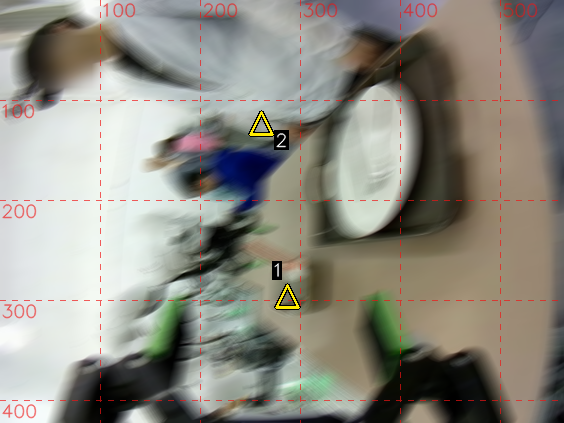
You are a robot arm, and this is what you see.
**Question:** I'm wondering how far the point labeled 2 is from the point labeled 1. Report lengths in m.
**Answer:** 0.49 meters

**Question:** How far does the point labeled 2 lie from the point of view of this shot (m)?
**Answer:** 0.90 meters

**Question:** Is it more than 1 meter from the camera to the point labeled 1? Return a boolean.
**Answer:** false

